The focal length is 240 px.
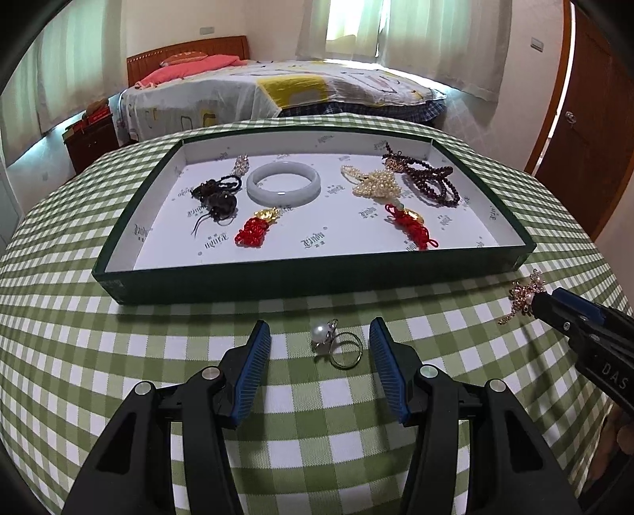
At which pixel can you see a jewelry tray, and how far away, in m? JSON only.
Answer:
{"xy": [309, 273], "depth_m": 0.126}

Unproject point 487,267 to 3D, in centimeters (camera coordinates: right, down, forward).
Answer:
(12.9, 0.2, 15.7)

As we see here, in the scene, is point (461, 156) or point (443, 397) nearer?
point (443, 397)

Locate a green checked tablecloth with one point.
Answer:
(119, 357)

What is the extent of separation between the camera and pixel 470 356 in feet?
0.403

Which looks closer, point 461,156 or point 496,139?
point 461,156

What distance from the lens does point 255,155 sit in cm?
26.4

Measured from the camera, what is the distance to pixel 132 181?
9.29 inches

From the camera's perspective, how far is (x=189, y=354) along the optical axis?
0.114m

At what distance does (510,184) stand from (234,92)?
0.631 meters

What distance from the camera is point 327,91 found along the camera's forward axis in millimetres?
546

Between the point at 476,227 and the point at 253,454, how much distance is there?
258 millimetres

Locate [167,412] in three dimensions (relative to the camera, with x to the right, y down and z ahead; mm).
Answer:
(-53, 51, 60)

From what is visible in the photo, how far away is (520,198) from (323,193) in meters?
0.338

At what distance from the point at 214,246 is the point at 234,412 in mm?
128

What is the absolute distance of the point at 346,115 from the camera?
456mm

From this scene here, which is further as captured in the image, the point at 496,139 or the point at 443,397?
the point at 496,139

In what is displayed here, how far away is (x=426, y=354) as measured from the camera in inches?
4.91

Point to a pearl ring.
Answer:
(337, 345)

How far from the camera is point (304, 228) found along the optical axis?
183 mm
